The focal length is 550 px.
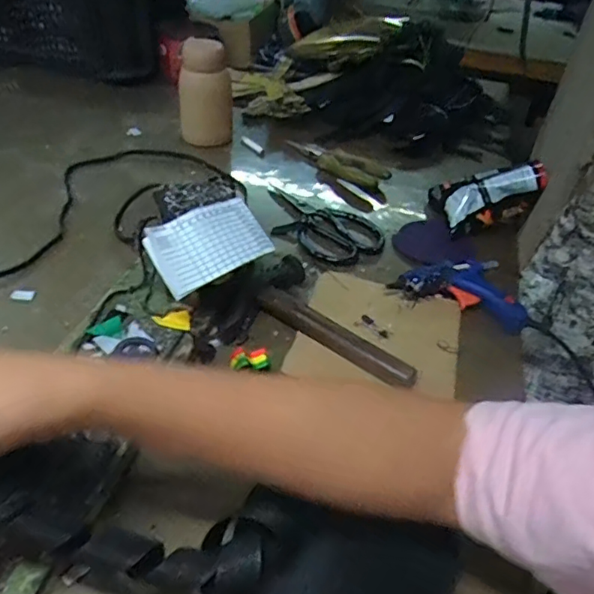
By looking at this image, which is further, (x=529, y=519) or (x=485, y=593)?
(x=485, y=593)

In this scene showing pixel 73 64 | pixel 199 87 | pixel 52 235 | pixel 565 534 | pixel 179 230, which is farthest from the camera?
pixel 73 64

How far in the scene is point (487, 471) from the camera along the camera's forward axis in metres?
0.276

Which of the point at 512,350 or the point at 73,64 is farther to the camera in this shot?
the point at 73,64

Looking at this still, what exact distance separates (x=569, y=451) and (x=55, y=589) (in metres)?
0.312

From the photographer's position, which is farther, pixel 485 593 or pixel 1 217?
pixel 1 217

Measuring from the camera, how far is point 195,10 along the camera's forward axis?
1.040m

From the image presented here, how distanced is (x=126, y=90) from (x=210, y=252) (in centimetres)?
66.4

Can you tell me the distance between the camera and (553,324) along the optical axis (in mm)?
612

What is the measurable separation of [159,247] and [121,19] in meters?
0.664

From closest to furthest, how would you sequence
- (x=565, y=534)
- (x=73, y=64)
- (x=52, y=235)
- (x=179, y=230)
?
(x=565, y=534), (x=179, y=230), (x=52, y=235), (x=73, y=64)

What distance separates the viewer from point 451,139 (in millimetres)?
895

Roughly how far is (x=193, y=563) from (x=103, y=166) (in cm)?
57.3

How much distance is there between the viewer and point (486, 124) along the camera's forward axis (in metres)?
0.886

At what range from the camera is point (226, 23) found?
107.0cm

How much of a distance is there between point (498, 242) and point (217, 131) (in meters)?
0.428

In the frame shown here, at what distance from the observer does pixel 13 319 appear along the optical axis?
0.523 metres

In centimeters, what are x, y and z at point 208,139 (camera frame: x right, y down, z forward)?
(-13.2, -23.5, 82.4)

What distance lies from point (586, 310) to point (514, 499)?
34.9 cm

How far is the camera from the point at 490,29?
1337 millimetres

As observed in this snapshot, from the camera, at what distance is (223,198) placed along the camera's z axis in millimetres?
510

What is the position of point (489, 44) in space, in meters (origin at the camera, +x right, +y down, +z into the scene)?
(0.482, -0.633, 1.380)

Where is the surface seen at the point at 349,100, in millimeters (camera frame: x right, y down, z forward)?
(86, -323, 904)
